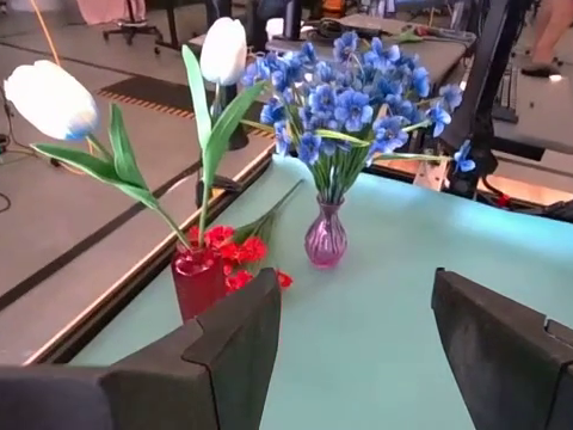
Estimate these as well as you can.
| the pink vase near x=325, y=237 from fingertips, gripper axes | Left by 1.1 centimetres, down by 14.8 centimetres, forward by 39.1 centimetres. |
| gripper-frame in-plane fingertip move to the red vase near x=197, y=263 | Left by 14.0 centimetres, down by 12.0 centimetres. |
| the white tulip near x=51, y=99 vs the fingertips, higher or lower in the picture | Higher. |
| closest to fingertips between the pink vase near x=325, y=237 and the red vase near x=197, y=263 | The red vase. |
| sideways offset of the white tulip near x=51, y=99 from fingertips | Left by 16.5 centimetres. |
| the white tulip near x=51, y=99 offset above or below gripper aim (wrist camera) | Up by 4.5 centimetres. |
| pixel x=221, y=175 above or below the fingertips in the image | Above. |
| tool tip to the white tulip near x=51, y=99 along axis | 12.9 centimetres. |
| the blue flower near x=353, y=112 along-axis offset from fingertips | 28.1 centimetres. |
